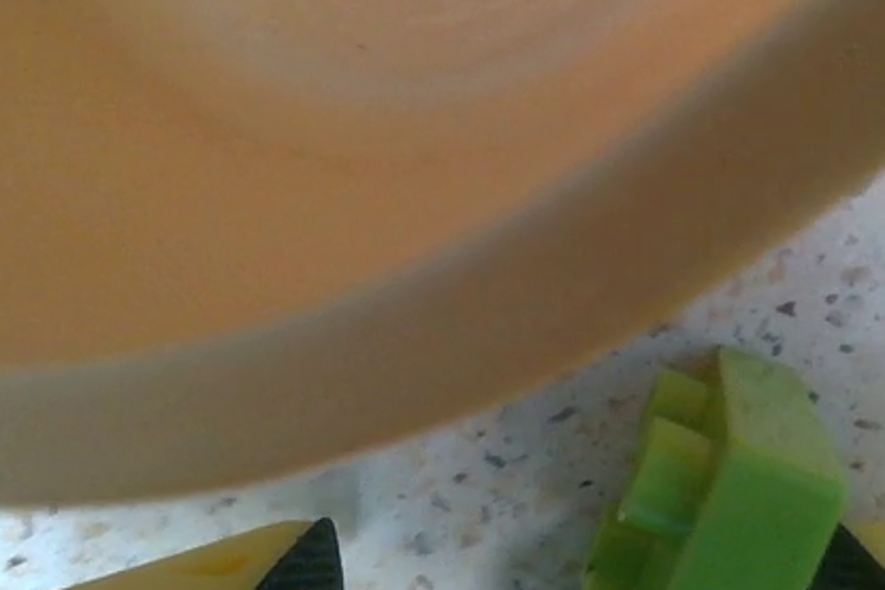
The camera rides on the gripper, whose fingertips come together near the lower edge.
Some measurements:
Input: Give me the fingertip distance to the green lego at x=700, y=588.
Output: about 0.025 meters
